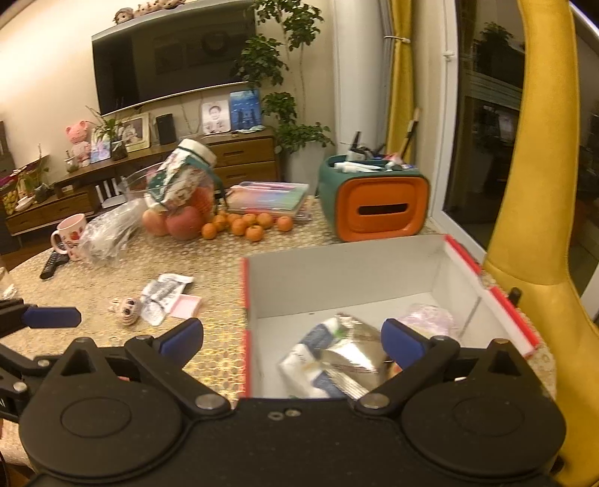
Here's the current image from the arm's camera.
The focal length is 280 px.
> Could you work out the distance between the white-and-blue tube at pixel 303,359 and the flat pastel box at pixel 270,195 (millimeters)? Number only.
444
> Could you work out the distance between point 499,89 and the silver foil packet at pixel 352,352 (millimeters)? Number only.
1900
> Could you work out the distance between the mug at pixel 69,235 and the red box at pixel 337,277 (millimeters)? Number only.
617
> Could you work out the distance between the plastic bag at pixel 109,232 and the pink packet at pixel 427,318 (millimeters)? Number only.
615
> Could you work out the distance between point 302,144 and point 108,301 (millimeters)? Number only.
1444
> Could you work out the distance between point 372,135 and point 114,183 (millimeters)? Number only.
1813
